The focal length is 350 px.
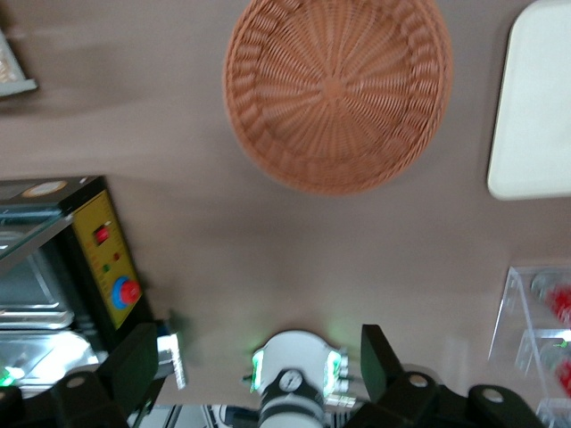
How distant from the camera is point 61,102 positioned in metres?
0.542

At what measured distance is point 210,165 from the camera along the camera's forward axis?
570 millimetres

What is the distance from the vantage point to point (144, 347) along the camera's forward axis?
0.438 ft

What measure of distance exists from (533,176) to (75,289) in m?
0.734

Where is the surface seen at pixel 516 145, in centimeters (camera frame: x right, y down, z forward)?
(34.0, -10.9, 51.2)

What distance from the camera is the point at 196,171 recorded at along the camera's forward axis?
0.577m

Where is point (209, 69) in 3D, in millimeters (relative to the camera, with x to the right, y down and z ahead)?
(-114, -217, 501)

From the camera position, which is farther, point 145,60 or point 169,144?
point 169,144

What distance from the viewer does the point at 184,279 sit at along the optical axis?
686 mm

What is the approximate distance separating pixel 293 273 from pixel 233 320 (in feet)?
0.590

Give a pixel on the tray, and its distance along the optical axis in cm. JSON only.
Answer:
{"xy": [535, 107], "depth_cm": 48.6}

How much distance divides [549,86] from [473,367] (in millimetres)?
561

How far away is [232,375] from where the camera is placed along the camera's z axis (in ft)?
2.642

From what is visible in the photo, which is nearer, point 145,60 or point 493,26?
point 493,26

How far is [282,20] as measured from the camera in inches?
17.72

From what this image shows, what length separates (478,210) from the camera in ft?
1.853

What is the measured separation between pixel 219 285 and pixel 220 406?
0.403 meters

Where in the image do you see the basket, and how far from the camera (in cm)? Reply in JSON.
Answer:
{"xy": [337, 89], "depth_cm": 48.8}

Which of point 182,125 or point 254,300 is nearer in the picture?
point 182,125
